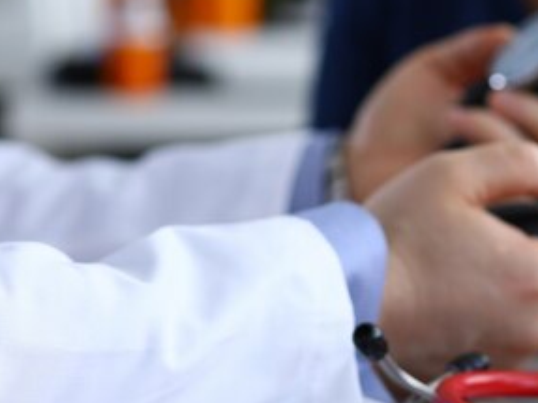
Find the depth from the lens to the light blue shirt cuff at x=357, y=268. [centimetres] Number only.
113.7
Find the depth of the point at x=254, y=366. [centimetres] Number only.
110.2
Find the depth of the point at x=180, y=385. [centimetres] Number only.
108.3
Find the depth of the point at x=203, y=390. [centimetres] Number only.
108.7
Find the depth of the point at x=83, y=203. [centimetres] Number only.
142.0
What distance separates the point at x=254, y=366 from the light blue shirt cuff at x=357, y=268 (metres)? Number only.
0.068
